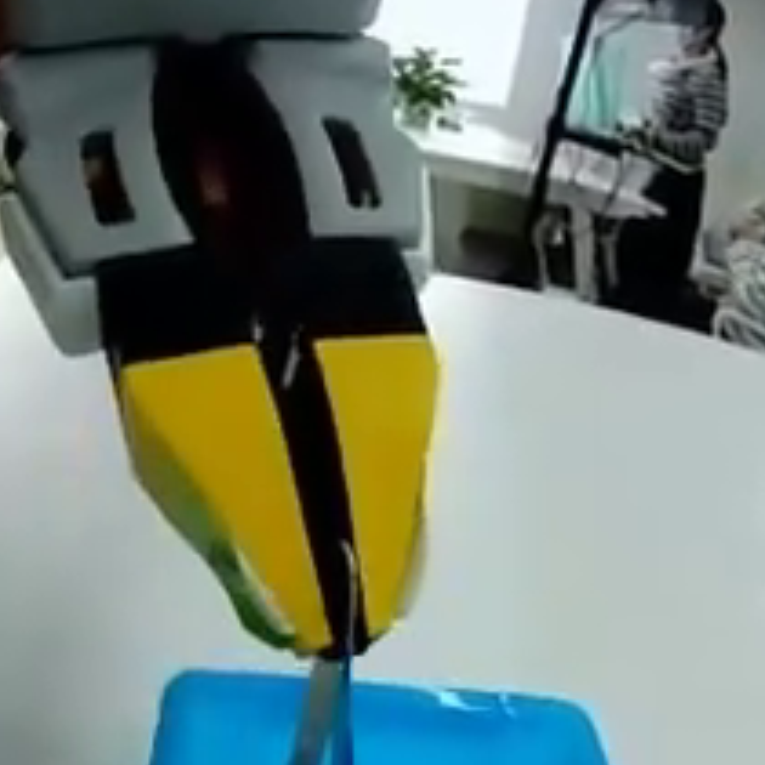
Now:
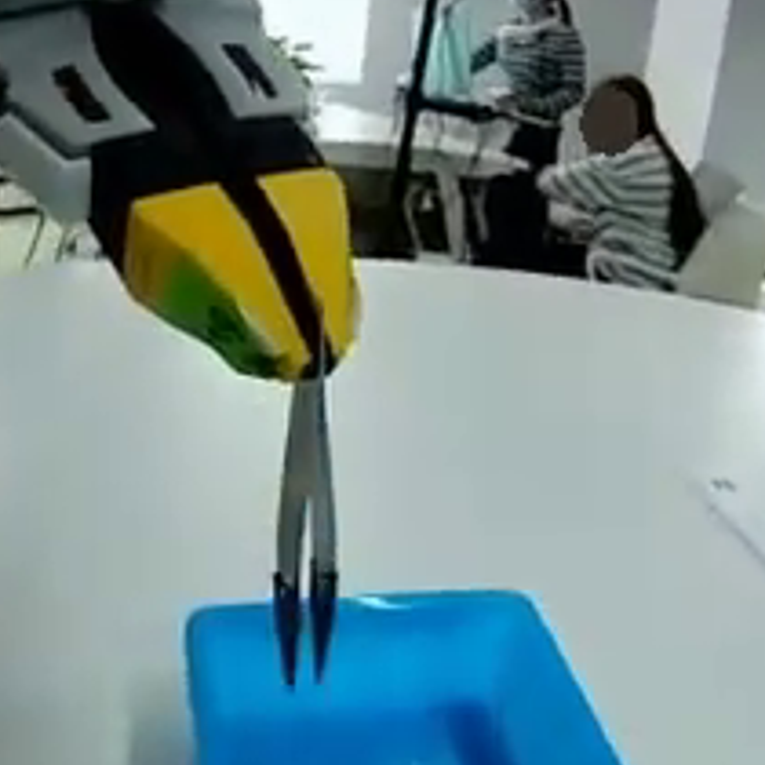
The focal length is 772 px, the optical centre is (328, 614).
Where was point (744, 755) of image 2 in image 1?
out of view
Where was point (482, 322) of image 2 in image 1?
[598, 370]
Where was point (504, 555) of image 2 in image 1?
[573, 642]
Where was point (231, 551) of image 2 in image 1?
hidden
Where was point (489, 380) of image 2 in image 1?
[591, 434]
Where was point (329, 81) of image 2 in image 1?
[474, 101]
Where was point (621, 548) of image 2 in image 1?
[706, 649]
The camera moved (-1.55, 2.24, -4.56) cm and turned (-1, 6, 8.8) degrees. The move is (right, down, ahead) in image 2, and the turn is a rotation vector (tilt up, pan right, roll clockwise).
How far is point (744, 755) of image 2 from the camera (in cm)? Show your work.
Same point in image 1: out of view, so can't triangulate
Estimated depth ~ 29.2 cm
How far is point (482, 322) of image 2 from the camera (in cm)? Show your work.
Same point in image 1: (598, 370)
Lens distortion: too large to triangulate
Estimated depth ~ 66.2 cm
